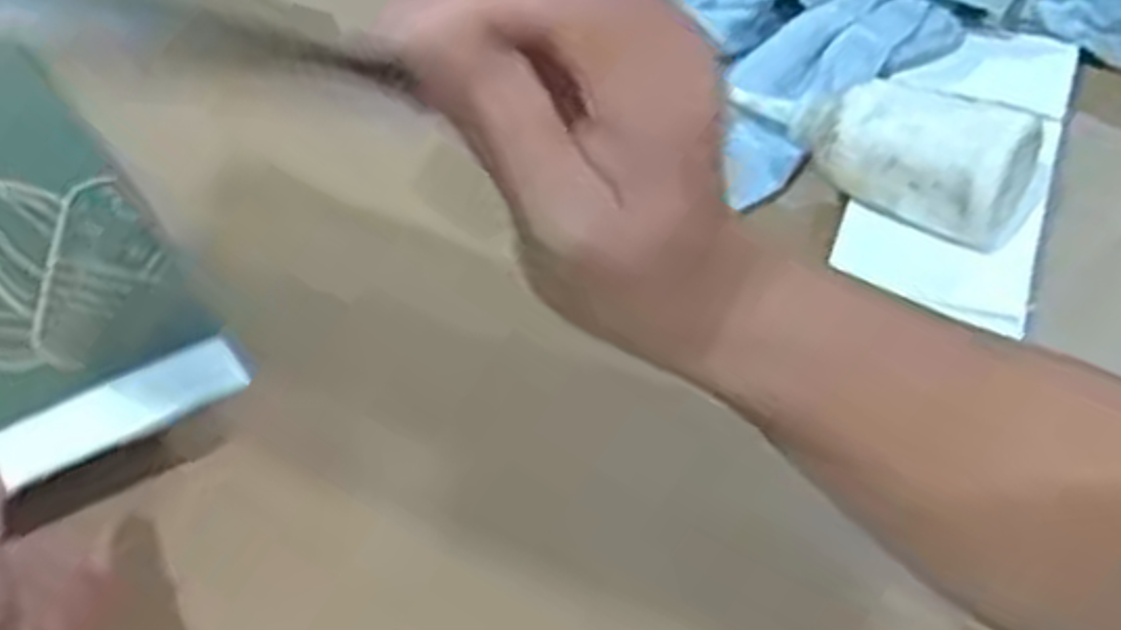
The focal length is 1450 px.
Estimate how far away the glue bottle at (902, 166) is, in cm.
71.8
